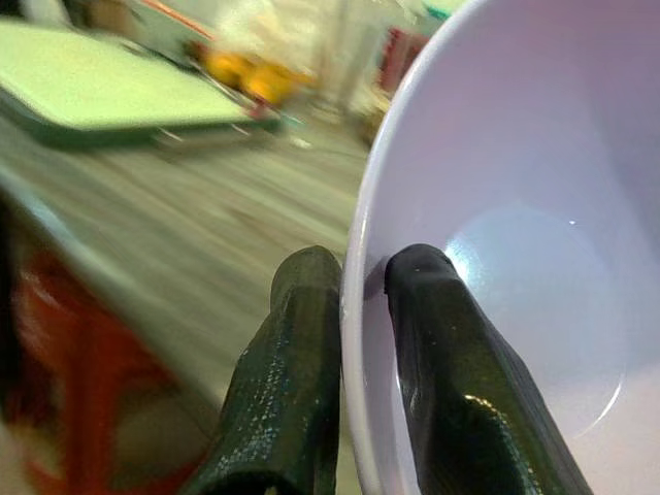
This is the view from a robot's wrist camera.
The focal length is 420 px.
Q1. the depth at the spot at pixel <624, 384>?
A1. 12.1 cm

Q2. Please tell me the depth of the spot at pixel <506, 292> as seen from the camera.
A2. 11.4 cm

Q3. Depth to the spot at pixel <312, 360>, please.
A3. 6.1 cm

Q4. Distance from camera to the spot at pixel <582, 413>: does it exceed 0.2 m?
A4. nope

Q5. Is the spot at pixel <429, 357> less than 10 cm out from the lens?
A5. yep

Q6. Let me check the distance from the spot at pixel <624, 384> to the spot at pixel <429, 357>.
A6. 9.5 cm

